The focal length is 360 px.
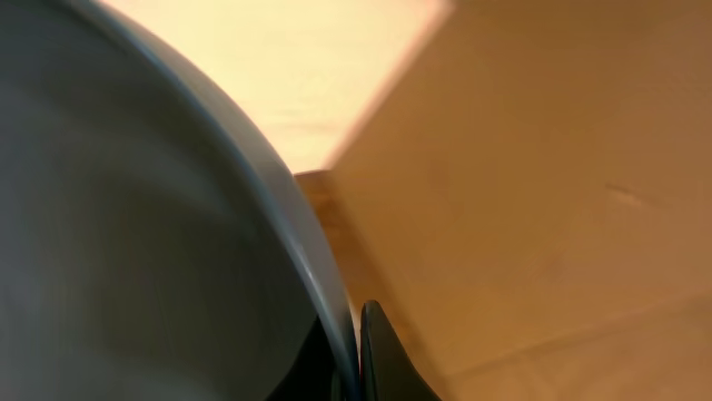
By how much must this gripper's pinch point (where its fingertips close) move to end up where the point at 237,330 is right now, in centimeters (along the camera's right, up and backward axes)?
(-4.2, -1.4, -3.9)

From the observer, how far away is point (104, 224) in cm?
13.3

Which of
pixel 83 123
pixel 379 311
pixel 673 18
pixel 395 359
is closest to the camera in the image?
pixel 395 359

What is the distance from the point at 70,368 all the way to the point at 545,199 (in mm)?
425

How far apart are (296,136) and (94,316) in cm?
41.0

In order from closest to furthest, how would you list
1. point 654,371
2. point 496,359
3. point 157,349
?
point 157,349
point 654,371
point 496,359

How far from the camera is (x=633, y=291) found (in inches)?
14.10

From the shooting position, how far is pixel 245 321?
13.1 centimetres

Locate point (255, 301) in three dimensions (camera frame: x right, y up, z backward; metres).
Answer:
(-0.034, -0.036, -0.127)

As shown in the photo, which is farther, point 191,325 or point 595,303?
point 595,303

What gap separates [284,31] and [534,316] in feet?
1.420

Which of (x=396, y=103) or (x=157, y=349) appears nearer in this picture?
(x=157, y=349)

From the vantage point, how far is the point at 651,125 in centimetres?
32.5

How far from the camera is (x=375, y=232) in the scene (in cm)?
61.4

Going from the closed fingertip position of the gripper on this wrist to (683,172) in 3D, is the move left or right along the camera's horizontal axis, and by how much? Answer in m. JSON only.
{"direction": "right", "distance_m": 0.291}

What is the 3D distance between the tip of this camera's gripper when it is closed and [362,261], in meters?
0.539

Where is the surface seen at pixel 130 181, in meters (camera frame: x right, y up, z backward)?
(-0.078, 0.006, -0.127)

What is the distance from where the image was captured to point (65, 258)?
0.138 meters

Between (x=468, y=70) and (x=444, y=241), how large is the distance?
229 millimetres

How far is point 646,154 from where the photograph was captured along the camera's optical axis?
1.083 ft

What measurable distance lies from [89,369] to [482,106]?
1.427 ft

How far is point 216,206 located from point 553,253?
401mm

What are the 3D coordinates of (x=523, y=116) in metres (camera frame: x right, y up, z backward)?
(0.193, 0.093, -0.405)

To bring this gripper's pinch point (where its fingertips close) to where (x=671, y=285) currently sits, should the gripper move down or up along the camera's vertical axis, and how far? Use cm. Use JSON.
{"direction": "down", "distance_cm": 4.6}

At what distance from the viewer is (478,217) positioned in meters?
0.469

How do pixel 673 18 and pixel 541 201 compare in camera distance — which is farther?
pixel 541 201

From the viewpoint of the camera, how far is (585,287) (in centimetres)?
38.9
